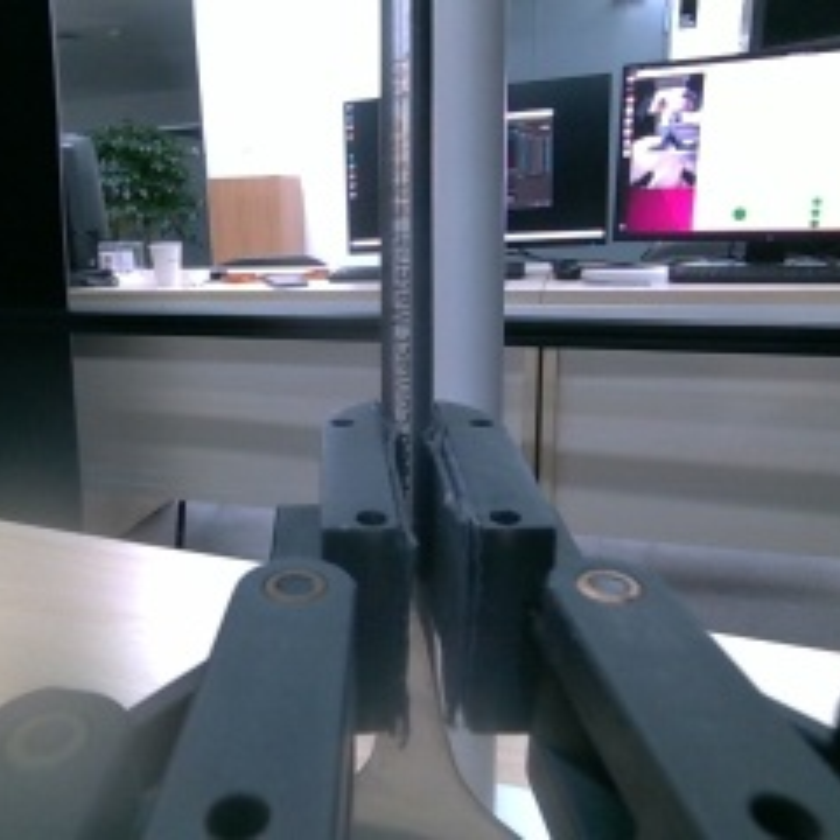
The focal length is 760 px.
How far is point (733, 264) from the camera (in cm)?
153.2
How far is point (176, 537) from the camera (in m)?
2.13
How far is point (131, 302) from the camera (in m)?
1.45
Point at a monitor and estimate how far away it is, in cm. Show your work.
Position in the image: (785, 148)
Edge pixels: (793, 52), (811, 241)
Size in the image = √((811 − 793)² + (241 − 52)²) = 190 px
Actual size ≈ 34.7 cm
Distance from the camera = focal length × actual size ÷ size in the image = 760 × 34.7 ÷ 190 = 138.8 cm
